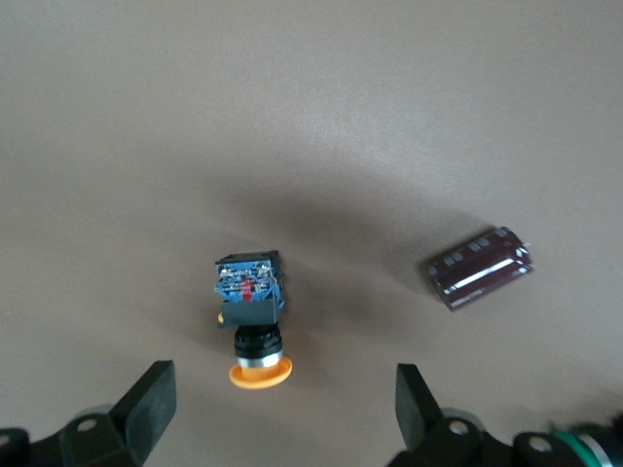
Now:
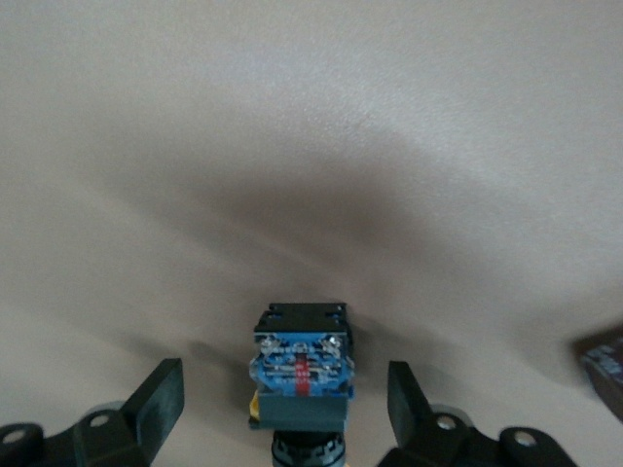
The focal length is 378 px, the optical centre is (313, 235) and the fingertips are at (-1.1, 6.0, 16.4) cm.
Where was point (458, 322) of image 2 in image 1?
[350, 255]
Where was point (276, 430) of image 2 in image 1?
[235, 327]
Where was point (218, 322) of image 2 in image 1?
[195, 267]
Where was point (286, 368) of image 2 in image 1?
[236, 285]
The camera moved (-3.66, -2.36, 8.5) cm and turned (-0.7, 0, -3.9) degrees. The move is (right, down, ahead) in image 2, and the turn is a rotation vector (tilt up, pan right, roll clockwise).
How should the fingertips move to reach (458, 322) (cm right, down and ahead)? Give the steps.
In image 1: (350, 255)
Lens distortion: small
Without the rotation = (350, 255) rotated by (0.7, 0, 3.9) degrees = (349, 253)
Shift in x = 349 − 458 = -109 px
Pixels from centre = 349 − 313 = 36 px
Depth = (focal length × move right − pixels from centre × move ahead) ÷ shift = (378 × (-3.66) − 36 × 8.5) ÷ (-109) = (-1383.48 − 306) ÷ (-109) = -1689.48 ÷ (-109) = 15.5 cm
Right of the camera = (x − centre x) × depth ÷ focal length = (458 − 313) × 15.5 ÷ 378 = 5.9 cm
Down from the camera = (y − centre y) × depth ÷ focal length = (322 − 235) × 15.5 ÷ 378 = 3.6 cm
From the fingertips = (right, down, depth) − fingertips = (5.9, 3.6, 15.5) − (-1.1, 6.0, 16.4) = (7.0, -2.4, -0.9) cm
If I closed now, would that point be between the fingertips? no
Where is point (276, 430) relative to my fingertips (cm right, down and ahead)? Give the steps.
In image 1: (235, 327)
Lens distortion: small
Without the rotation = (235, 327) rotated by (0.7, 0, 3.9) degrees = (229, 317)
Shift in y = 317 − 430 = -113 px
Pixels from centre = 317 − 235 = 82 px
Depth = (focal length × move down − pixels from centre × move ahead) ÷ shift = (378 × (-2.36) − 82 × 8.5) ÷ (-113) = (-892.08 − 697) ÷ (-113) = -1589.08 ÷ (-113) = 14.1 cm
Right of the camera = (x − centre x) × depth ÷ focal length = (276 − 313) × 14.1 ÷ 378 = -1.4 cm
Down from the camera = (y − centre y) × depth ÷ focal length = (430 − 235) × 14.1 ÷ 378 = 7.3 cm
From the fingertips = (right, down, depth) − fingertips = (-1.4, 7.3, 14.1) − (-1.1, 6.0, 16.4) = (-0.3, 1.3, -2.3) cm
If I closed now, would that point be between the fingertips? maybe
